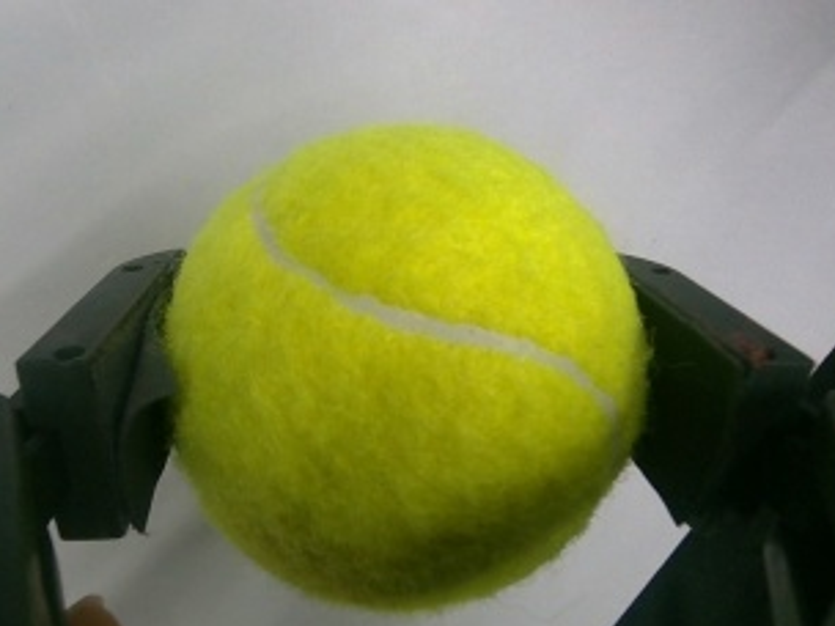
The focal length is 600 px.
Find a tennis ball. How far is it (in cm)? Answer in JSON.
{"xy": [405, 344], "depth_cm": 5.5}
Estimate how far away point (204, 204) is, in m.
0.14
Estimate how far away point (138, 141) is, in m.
0.14
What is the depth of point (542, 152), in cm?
16.6
